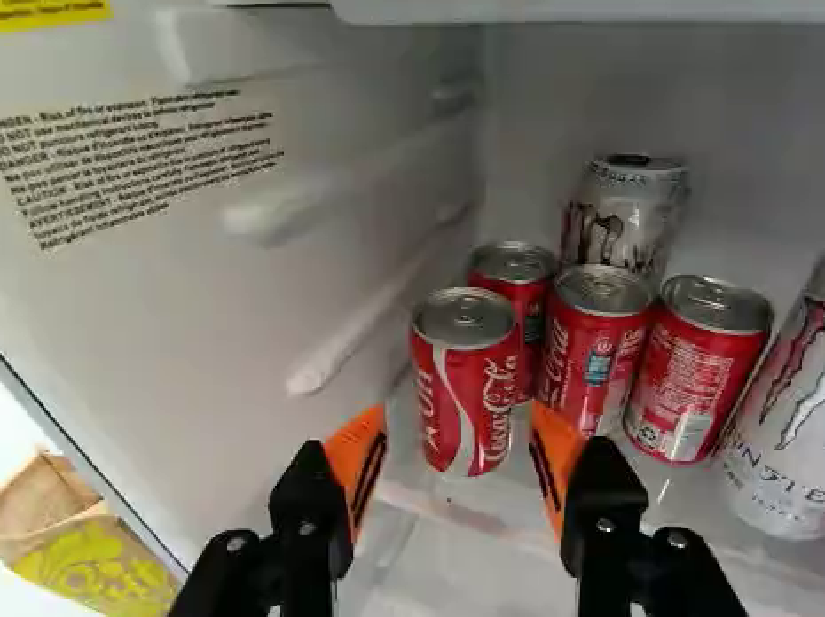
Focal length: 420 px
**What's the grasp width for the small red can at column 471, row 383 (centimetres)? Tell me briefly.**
5.0 cm wide.

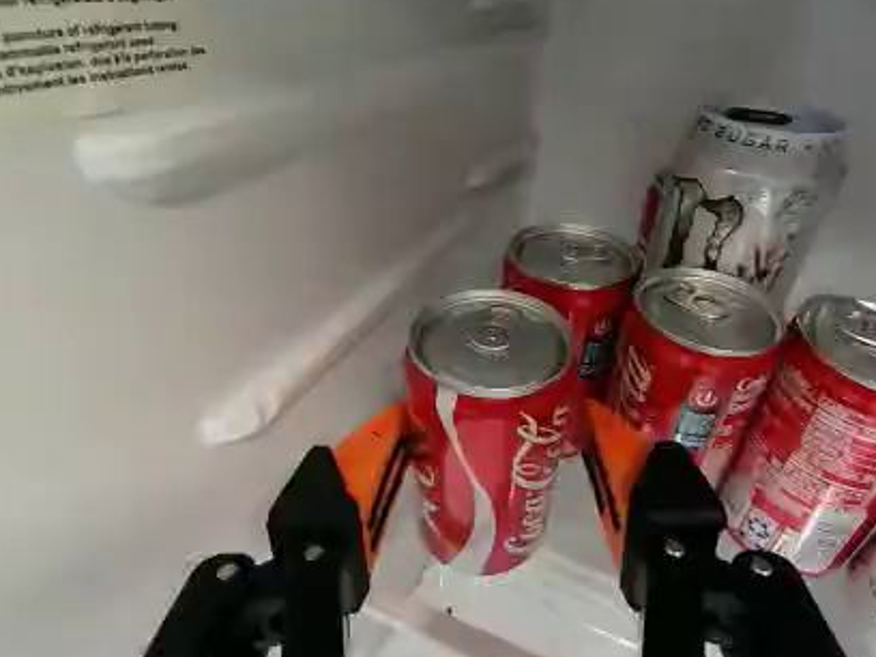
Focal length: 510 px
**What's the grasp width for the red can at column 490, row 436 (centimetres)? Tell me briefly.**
5.2 cm wide.

